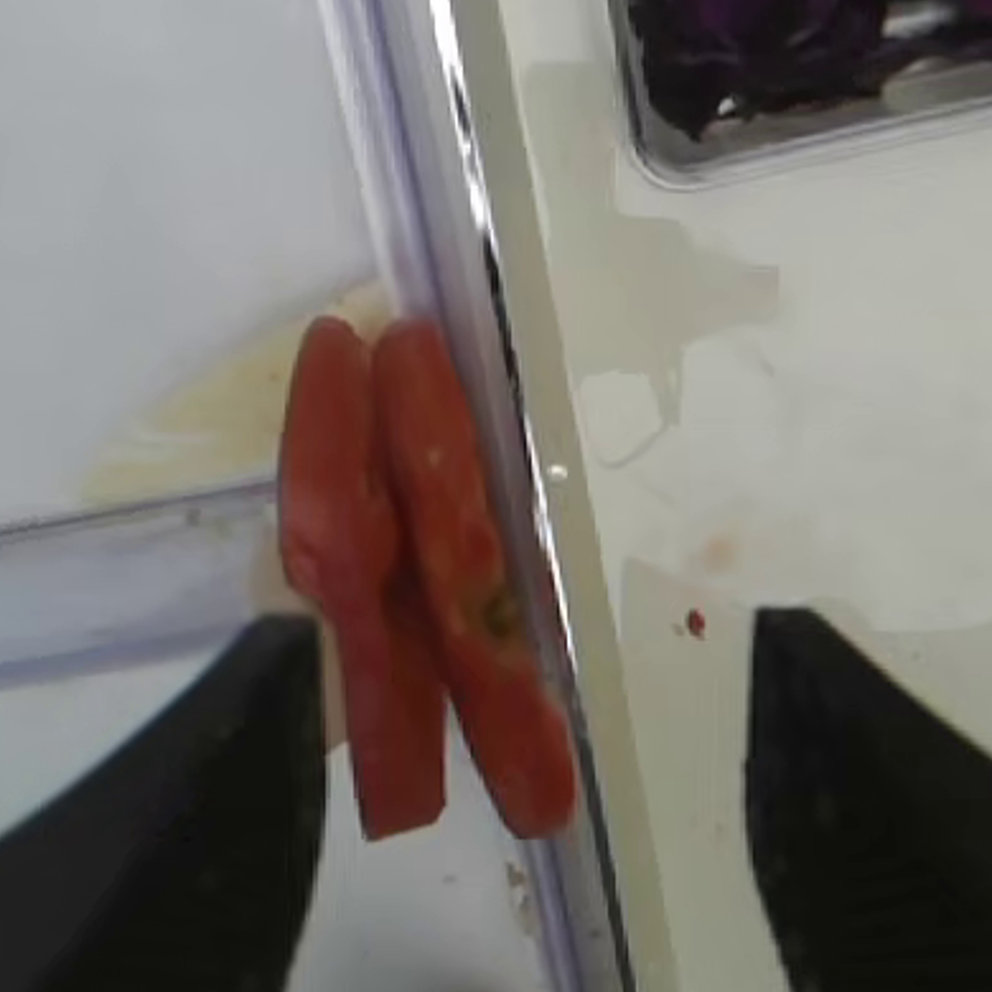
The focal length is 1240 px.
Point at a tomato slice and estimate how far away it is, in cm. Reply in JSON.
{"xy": [517, 738], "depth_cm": 20.4}
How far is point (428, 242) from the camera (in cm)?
24.4
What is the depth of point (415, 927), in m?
0.280
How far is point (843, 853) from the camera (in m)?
0.092
